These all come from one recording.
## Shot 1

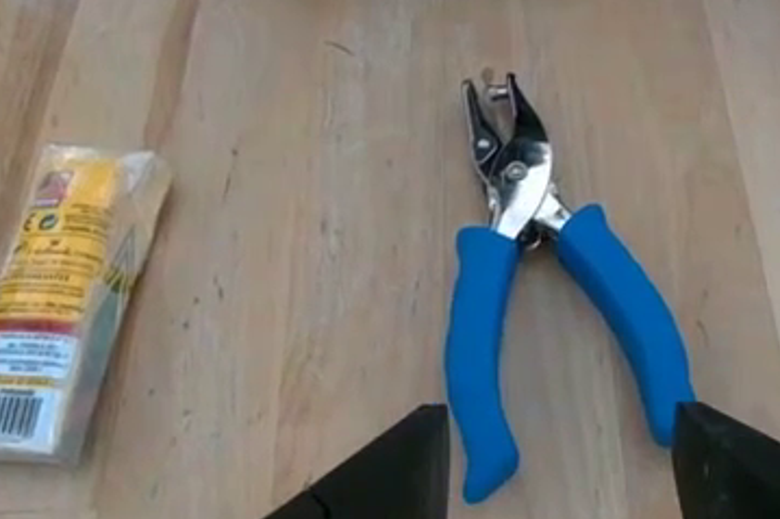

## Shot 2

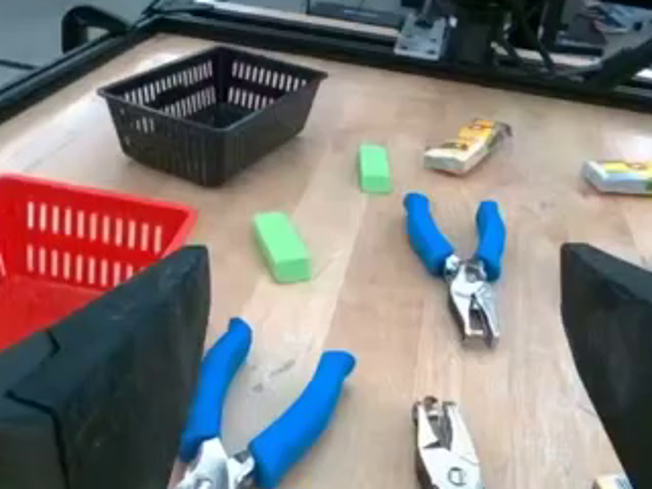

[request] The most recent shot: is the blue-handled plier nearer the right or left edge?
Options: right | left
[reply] left
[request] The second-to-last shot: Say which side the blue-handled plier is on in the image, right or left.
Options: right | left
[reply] right
